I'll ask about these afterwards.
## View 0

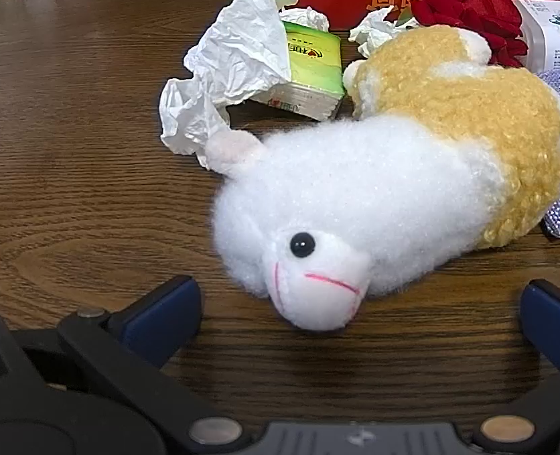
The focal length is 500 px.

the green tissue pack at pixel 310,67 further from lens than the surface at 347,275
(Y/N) Y.
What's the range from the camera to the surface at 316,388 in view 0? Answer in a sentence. The camera sees the surface at 316,388 in view 0 at a depth of 5.4 in.
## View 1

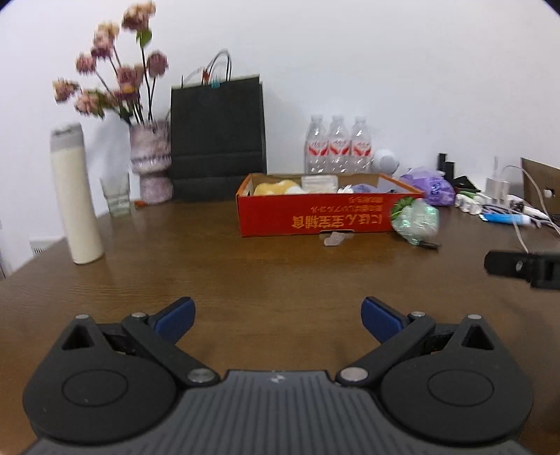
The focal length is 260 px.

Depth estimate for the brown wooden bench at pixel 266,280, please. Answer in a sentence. The camera is separated from the brown wooden bench at pixel 266,280 by 11.9 in.
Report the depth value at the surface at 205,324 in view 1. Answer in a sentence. Measured from the camera, the surface at 205,324 in view 1 is 9.0 in away.
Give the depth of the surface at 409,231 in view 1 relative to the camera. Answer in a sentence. The camera sees the surface at 409,231 in view 1 at a depth of 14.6 in.
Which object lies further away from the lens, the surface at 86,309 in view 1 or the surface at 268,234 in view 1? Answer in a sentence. Of the surface at 86,309 in view 1 and the surface at 268,234 in view 1, the more remote from the camera is the surface at 268,234 in view 1.
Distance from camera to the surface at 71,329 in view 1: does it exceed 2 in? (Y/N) Y.
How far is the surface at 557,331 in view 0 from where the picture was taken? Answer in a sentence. The surface at 557,331 in view 0 has a depth from the camera of 4.2 in.
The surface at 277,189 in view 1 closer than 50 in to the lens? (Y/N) Y.
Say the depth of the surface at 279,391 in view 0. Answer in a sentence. The camera depth at the surface at 279,391 in view 0 is 5.5 in.
